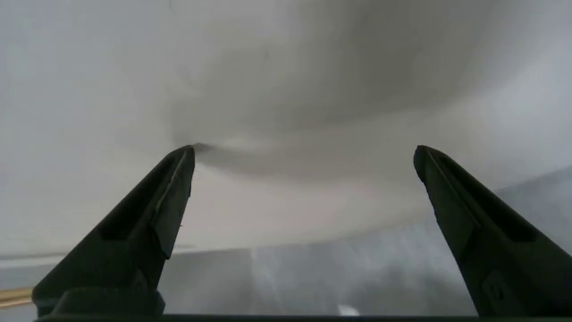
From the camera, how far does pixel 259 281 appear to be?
926 millimetres
